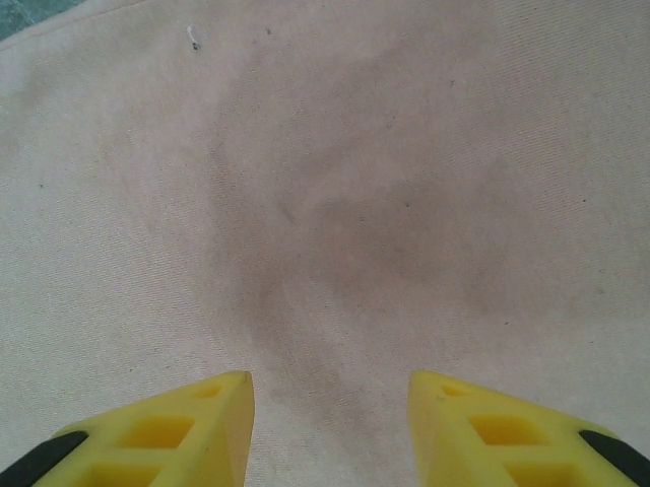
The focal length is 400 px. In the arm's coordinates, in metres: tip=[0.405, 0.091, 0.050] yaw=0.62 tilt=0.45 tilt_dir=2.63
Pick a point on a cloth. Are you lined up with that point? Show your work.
Cloth: at (339, 198)
Spot straight below the gripper: (351, 346)
Offset right in the picture ≈ -0.003 m
Offset up in the picture ≈ 0.047 m
Picture right, in the arm's axes = (cos(yaw), sin(yaw)) = (cos(0.62), sin(0.62)) = (0.814, 0.581)
Picture up, in the arm's axes = (-sin(yaw), cos(yaw)) = (-0.581, 0.814)
Move = offset right · picture right + offset up · picture up = -0.003 · (0.814, 0.581) + 0.047 · (-0.581, 0.814) = (-0.030, 0.037) m
Target = tip + move = (0.405, 0.091) + (-0.030, 0.037) = (0.375, 0.128) m
Length of the move = √((-0.030)² + 0.037²) = 0.048 m
Lined up (within 0.02 m)? 0.048 ≥ 0.02, so no
